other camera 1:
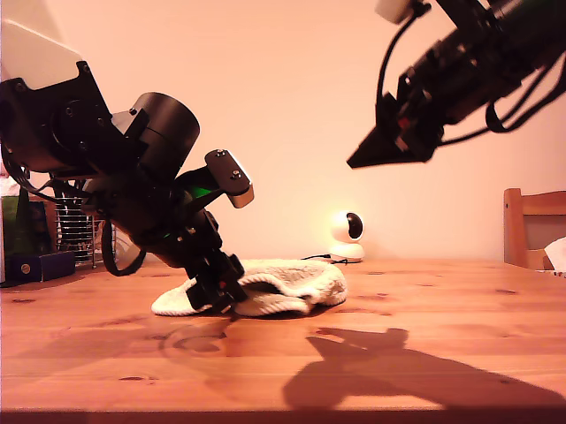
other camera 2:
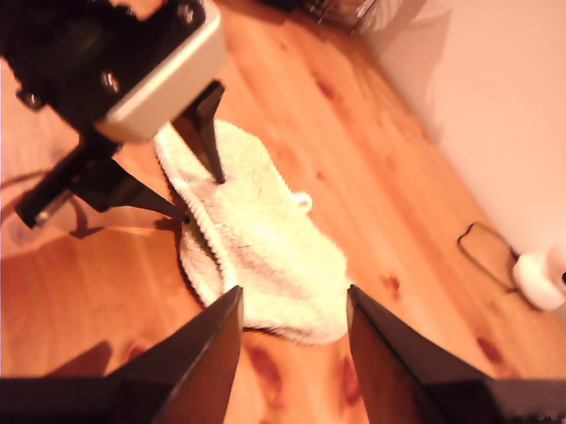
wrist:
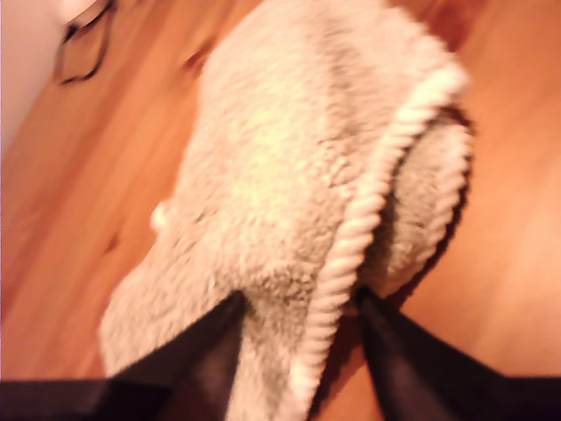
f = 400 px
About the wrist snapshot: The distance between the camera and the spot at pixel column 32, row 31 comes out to 18.9 inches.
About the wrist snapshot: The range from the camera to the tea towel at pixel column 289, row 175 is 4.9 inches.
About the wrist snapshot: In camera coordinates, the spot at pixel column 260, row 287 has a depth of 4.7 inches.
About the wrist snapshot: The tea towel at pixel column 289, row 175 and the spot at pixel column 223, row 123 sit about 1.9 inches from each other.
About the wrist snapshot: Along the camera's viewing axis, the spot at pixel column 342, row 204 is 4.5 inches out.
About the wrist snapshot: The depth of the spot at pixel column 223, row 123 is 6.1 inches.
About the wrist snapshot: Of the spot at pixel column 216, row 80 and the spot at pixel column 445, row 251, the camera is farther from the spot at pixel column 216, row 80.
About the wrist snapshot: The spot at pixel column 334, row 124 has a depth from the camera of 4.8 inches.
